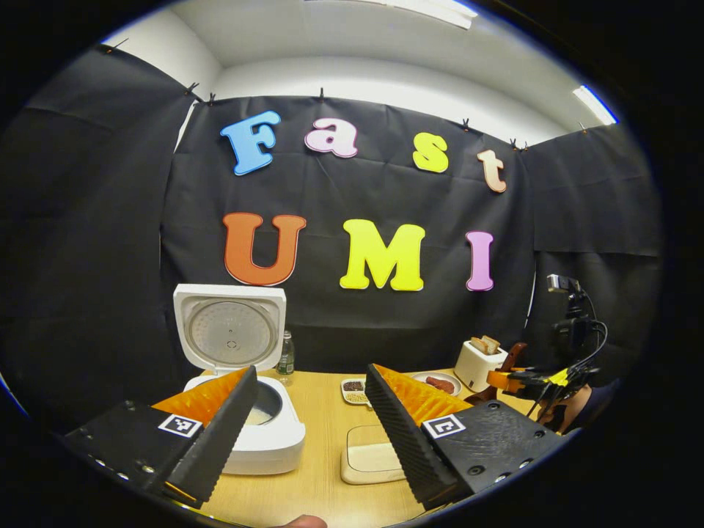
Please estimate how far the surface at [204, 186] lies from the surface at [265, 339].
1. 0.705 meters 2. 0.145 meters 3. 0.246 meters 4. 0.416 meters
1.
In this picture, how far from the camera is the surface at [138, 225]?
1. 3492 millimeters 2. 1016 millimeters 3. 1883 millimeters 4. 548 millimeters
4.
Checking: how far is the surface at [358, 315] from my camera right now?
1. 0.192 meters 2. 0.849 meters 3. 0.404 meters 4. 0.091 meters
2.
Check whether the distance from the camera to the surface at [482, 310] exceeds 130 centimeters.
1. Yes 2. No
2.
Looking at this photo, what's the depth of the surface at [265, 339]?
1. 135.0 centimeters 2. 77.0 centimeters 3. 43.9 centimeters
3.
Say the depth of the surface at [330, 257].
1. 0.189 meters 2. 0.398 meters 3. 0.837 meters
3.
